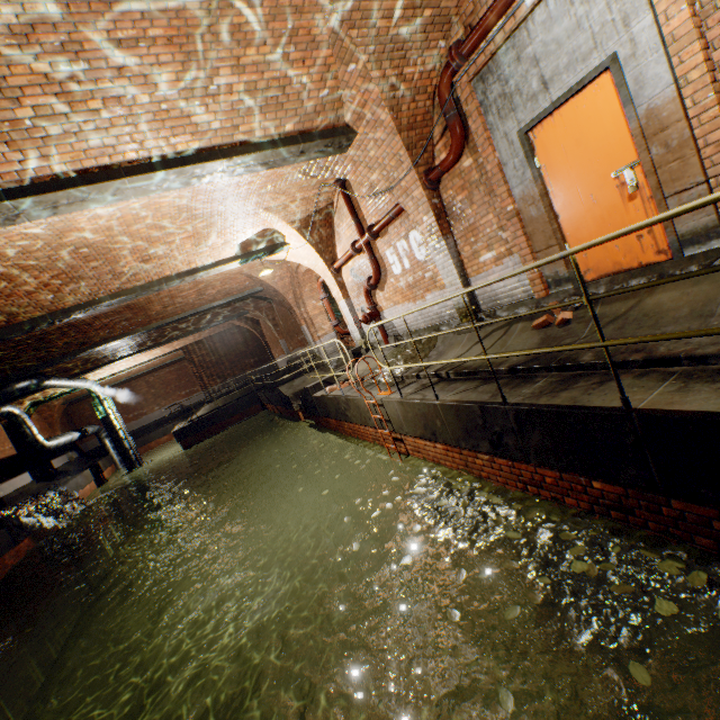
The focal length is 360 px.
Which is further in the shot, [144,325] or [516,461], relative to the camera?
[144,325]

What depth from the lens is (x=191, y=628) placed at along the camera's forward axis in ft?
37.9

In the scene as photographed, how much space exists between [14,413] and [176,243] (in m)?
13.0

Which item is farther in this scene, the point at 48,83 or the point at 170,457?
the point at 170,457

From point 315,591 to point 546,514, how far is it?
8553 mm

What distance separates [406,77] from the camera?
5.22 metres

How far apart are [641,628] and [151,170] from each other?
7.67 meters

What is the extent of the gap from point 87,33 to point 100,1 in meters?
0.32

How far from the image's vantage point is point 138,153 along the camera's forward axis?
14.8ft

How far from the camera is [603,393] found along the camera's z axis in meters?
3.22

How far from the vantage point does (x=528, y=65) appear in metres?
4.35

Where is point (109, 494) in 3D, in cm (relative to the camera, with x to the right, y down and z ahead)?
(-1478, 794, 2125)

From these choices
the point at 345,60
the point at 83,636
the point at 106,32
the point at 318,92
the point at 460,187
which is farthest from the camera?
the point at 83,636

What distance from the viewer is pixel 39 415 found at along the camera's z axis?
75.7ft

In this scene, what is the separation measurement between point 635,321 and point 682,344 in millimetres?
882

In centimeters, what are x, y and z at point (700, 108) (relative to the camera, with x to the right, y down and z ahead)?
(308, -228, 326)

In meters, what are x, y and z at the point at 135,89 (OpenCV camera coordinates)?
(-2.38, -2.87, 3.82)

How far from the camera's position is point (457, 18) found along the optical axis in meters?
4.91

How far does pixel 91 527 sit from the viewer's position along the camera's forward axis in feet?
56.5

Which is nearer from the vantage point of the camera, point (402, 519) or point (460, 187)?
point (460, 187)

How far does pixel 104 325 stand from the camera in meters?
11.8

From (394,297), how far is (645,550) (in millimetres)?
7038

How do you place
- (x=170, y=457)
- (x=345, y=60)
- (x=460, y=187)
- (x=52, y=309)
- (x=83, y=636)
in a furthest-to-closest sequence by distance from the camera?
1. (x=170, y=457)
2. (x=83, y=636)
3. (x=52, y=309)
4. (x=460, y=187)
5. (x=345, y=60)
